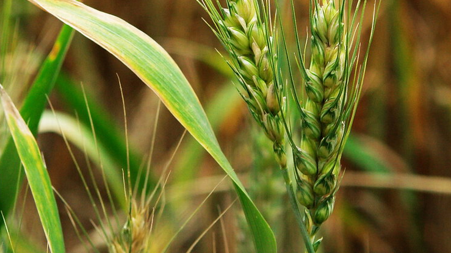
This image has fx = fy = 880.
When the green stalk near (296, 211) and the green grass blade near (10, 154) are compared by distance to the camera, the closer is the green stalk.
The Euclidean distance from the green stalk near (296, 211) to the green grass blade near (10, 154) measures 5.1 in.
